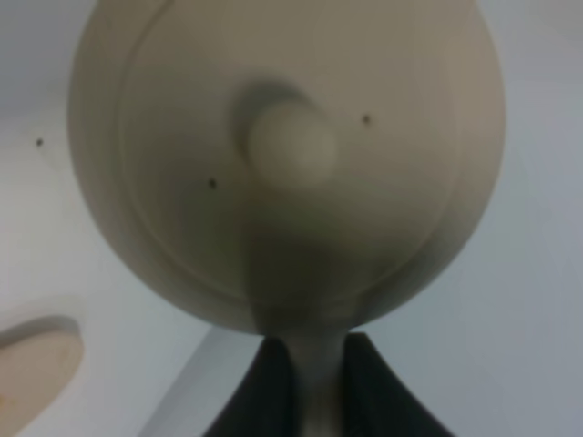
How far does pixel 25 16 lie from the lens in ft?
0.555

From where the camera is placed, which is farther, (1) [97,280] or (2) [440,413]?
(2) [440,413]

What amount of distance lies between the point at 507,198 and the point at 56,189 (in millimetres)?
311

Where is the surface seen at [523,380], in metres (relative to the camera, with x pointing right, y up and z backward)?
(0.204, -0.138, -0.484)

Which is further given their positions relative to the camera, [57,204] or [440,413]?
[440,413]

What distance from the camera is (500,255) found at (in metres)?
0.433

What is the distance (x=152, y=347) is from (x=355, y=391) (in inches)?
15.13

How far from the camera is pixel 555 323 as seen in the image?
0.455 meters

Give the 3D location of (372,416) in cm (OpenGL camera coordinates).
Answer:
(1.3, -3.0, -8.4)

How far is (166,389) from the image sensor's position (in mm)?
570

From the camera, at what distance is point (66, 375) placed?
1.093 ft

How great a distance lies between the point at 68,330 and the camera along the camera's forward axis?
32.3cm

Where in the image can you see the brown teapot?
[283, 155]

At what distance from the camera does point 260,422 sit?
0.083 metres

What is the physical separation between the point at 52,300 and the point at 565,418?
0.441m

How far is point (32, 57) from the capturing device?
0.593 ft

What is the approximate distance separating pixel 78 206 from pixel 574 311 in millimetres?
388

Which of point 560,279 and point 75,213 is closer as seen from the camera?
point 75,213
